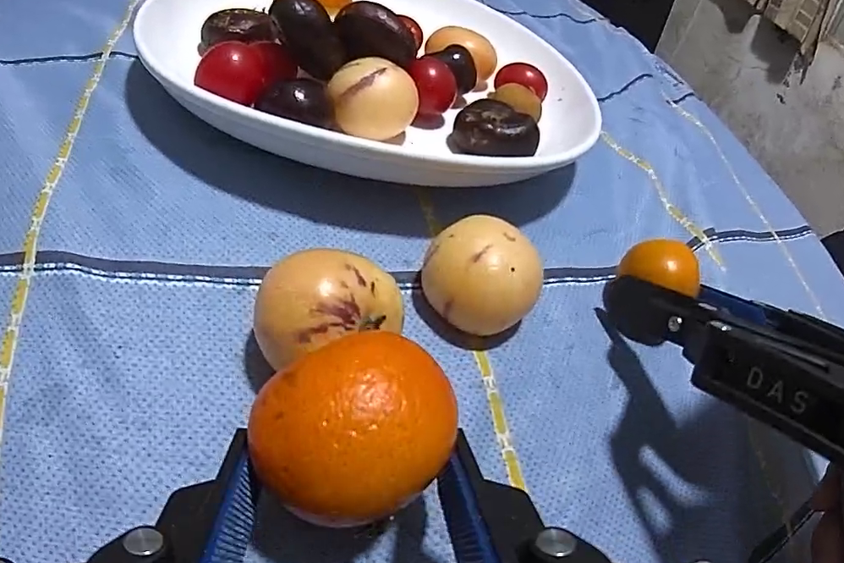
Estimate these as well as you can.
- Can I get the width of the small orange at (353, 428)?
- 0.042 m
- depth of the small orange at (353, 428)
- 0.093 m
